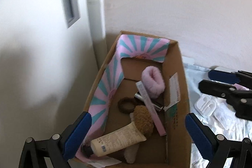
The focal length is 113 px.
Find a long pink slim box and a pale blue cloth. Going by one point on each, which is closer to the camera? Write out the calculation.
Long pink slim box: at (151, 108), depth ~ 24.4 cm
Pale blue cloth: at (197, 161), depth ~ 21.6 cm
Compare the depths: 21.6 < 24.4
Answer: pale blue cloth
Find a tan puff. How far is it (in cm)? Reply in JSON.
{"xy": [143, 118], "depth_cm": 22.0}
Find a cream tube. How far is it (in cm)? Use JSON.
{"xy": [118, 140], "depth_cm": 18.1}
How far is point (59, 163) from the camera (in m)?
0.040
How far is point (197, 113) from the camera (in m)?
0.297
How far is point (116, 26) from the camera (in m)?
0.304
